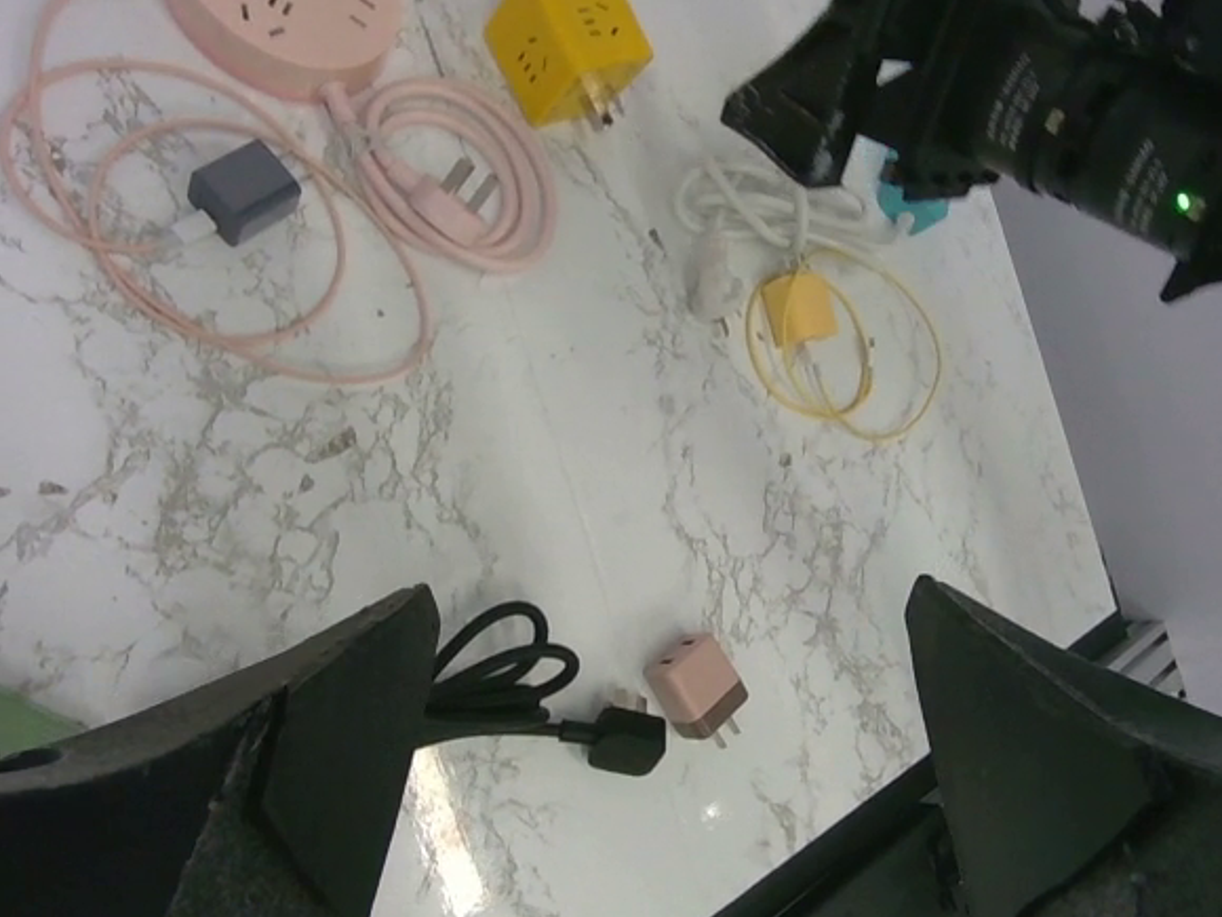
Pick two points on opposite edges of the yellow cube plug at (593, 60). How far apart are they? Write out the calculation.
True size ≈ 8.6 cm
Endpoints: (496, 60), (649, 60)
Apparent size = 649 - 496 = 153 px
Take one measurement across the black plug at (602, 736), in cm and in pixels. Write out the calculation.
True size ≈ 5.2 cm
Endpoints: (559, 736), (664, 736)
Apparent size = 664 - 559 = 105 px
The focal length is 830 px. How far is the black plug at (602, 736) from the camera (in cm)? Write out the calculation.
Distance from the camera = focal length * true size / apparent size = 830 * 5.2 / 105 = 41.1 cm
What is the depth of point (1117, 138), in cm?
27.7
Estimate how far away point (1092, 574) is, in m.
0.747
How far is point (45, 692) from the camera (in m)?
0.303
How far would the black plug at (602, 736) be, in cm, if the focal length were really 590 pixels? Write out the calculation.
Distance from the camera = focal length * true size / apparent size = 590 * 5.2 / 105 = 29.2 cm
